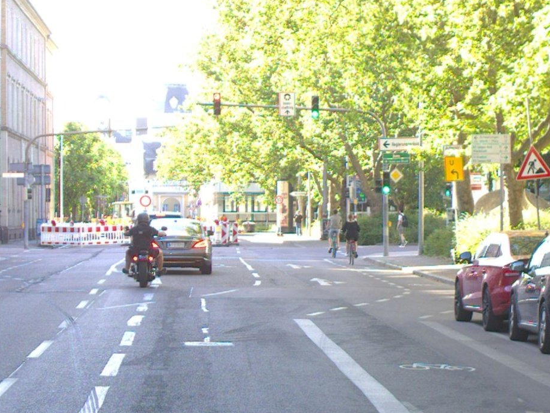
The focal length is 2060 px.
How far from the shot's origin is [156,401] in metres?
17.4

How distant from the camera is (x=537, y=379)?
2056 centimetres

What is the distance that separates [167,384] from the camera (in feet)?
62.3

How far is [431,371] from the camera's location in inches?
842

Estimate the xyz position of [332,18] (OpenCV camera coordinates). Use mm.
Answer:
(2025, -6550, 72824)

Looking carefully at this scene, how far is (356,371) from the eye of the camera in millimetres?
20827

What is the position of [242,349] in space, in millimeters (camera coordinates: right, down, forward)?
(-383, 1659, 24107)

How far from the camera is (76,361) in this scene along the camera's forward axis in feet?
72.1

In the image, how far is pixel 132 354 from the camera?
75.5ft

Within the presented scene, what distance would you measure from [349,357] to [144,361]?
250cm

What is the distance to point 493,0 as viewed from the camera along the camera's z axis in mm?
53060

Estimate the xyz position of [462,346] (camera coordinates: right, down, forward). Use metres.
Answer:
(2.32, 1.71, 25.49)

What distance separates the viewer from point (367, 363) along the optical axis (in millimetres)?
21819
